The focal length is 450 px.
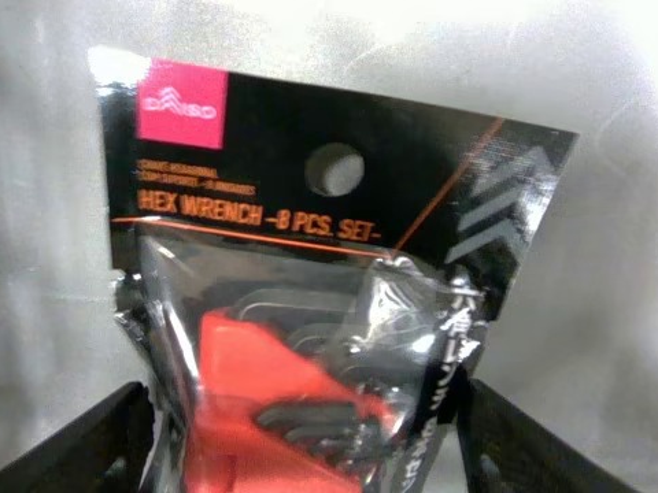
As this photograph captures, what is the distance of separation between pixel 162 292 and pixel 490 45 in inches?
2.95

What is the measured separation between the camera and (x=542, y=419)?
0.329 ft

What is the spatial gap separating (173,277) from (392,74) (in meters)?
0.06

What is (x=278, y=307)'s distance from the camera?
7.6 cm

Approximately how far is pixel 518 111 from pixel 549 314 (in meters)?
0.04

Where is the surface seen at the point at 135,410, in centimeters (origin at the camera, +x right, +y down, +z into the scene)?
(-3.8, 3.2, 8.4)

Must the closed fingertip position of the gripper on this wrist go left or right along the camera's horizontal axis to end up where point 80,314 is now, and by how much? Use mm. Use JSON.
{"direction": "left", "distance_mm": 51}

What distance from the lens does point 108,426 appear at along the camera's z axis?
7.3 centimetres

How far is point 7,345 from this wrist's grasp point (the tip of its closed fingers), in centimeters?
6.9

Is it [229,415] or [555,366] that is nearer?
[229,415]

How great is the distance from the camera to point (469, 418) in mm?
87

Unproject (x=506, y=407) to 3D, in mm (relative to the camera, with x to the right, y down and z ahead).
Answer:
(31, 28, 79)

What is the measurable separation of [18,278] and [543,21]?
0.12m

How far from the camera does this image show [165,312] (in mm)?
75

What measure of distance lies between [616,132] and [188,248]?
8.3 centimetres

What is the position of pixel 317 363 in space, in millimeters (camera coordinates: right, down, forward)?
(-2, 20, 76)

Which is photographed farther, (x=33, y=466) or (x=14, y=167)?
(x=14, y=167)

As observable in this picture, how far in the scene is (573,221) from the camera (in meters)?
0.09

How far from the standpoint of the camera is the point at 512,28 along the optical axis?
0.275ft

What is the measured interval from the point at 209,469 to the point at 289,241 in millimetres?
42

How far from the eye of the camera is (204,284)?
0.08m

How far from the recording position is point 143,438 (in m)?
0.09

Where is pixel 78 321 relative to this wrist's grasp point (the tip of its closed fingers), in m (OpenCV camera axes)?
(-0.051, -0.017, 0.004)
